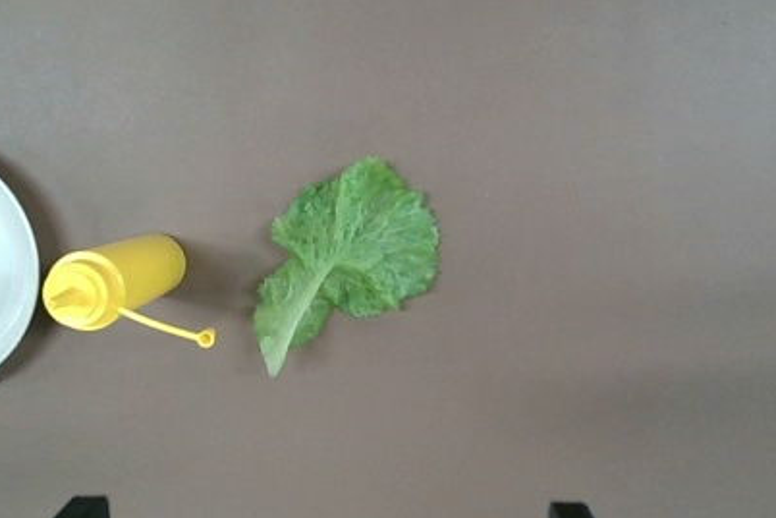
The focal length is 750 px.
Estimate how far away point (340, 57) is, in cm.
56.0
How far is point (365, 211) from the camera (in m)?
0.558
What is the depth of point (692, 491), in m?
0.595
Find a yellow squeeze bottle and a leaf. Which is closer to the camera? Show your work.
Yellow squeeze bottle: pixel (95, 287), depth ~ 43.1 cm
Leaf: pixel (361, 234), depth ~ 55.7 cm
Compare the depths: 43.1 < 55.7
Answer: yellow squeeze bottle
